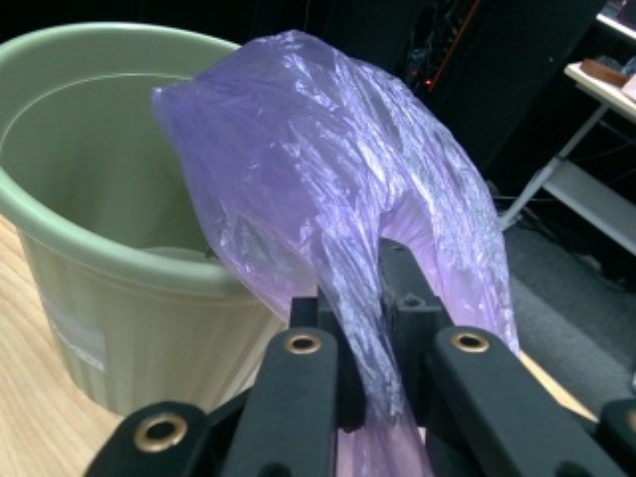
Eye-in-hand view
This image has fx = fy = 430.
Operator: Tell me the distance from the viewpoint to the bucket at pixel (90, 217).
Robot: 31.2 cm
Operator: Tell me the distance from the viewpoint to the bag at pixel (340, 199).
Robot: 10.8 cm
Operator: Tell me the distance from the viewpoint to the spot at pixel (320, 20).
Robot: 148.6 cm
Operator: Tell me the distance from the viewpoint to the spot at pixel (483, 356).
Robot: 6.4 cm
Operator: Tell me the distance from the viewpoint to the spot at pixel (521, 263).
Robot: 178.3 cm
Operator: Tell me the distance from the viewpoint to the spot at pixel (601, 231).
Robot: 188.4 cm
